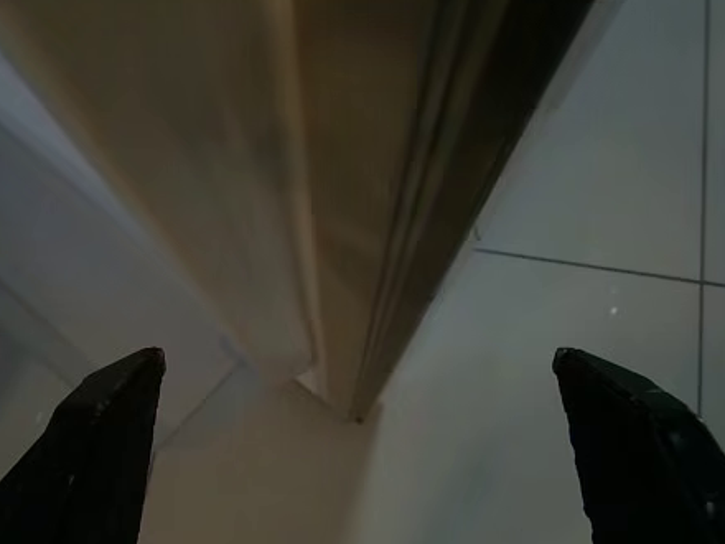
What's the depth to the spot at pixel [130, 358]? around 10.7 centimetres
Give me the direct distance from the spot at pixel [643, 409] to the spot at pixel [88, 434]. around 6.9 centimetres
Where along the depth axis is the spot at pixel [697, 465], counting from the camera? around 7.8 centimetres
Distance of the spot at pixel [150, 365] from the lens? around 10.6 centimetres
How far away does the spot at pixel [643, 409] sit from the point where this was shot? around 8.7 centimetres
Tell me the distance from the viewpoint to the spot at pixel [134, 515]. around 8.9 centimetres
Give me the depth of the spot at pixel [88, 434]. around 7.8 centimetres
